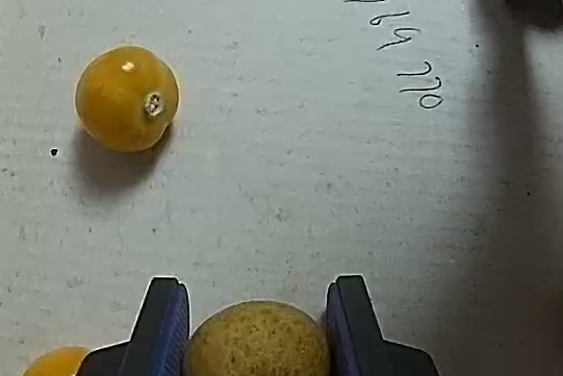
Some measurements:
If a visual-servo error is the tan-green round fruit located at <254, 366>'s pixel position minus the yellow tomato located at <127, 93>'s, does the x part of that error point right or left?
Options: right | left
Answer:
right
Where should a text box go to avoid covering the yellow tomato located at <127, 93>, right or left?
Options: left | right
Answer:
right
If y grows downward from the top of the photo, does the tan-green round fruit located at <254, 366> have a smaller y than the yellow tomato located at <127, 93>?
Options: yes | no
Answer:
no
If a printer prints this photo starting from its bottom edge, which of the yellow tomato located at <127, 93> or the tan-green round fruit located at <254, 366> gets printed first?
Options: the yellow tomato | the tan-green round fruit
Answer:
the tan-green round fruit
